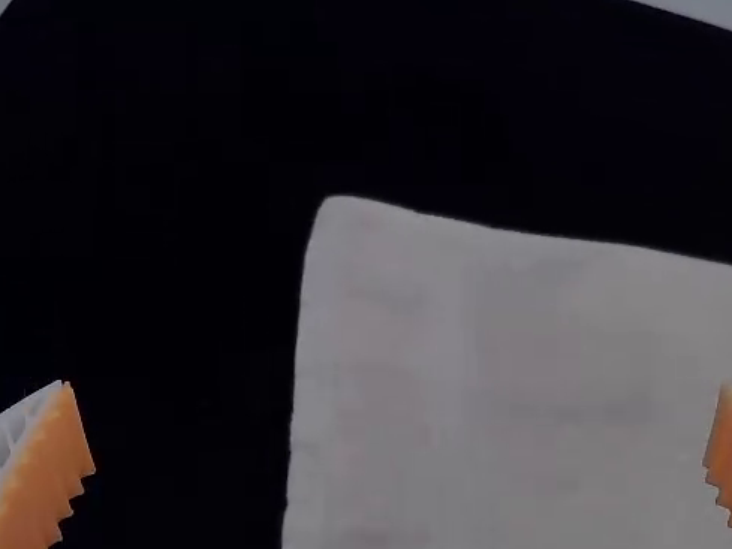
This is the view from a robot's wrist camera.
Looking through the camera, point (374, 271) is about 0.436 meters away.
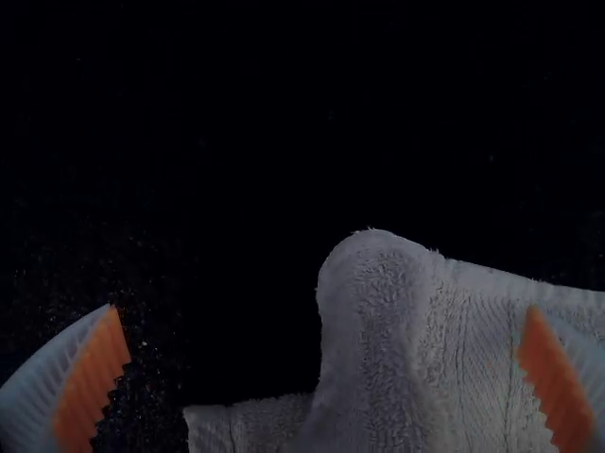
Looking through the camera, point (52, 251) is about 0.152 meters away.
